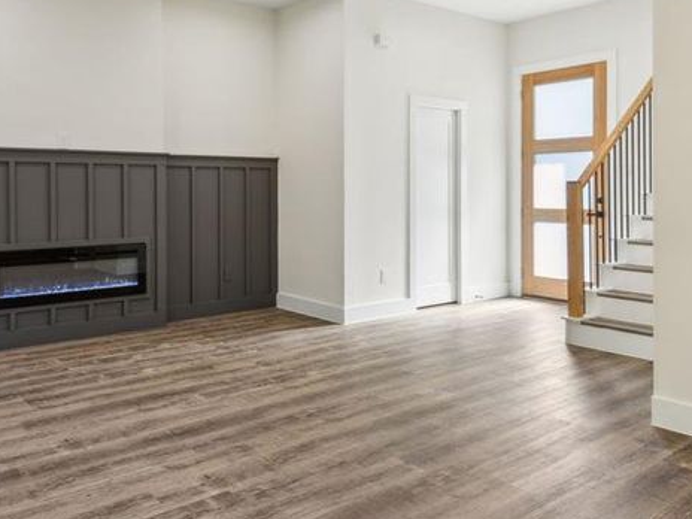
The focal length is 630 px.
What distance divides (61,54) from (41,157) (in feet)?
2.96

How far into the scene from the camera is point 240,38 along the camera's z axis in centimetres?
639

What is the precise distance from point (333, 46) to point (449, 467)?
4225mm

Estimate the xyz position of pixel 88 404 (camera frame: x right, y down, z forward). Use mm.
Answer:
(-1523, 852, 3665)

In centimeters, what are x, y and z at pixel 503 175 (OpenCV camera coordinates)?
(181, -102, 771)

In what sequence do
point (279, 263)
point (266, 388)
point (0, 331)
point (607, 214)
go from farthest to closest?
point (279, 263) > point (607, 214) > point (0, 331) > point (266, 388)

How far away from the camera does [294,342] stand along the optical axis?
5369 millimetres

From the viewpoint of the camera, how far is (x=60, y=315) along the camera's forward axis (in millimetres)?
5175

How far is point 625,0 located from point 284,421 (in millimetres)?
5598

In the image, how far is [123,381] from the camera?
4.15 meters

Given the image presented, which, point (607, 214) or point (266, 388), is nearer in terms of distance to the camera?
point (266, 388)

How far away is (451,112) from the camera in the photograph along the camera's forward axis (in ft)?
23.2

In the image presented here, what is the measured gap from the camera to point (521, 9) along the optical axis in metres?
6.97

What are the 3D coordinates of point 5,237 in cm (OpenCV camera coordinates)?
(-277, -17, 484)

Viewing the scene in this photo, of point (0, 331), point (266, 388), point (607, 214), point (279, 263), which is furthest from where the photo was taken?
point (279, 263)

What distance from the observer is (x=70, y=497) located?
258 centimetres

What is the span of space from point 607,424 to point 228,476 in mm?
2075

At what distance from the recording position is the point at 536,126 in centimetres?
755

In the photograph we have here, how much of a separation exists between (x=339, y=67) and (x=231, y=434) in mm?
3825

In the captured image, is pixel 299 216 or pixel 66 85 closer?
pixel 66 85

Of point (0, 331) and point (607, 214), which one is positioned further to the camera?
point (607, 214)

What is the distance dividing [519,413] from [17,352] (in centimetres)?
366

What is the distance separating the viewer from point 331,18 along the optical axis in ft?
19.6
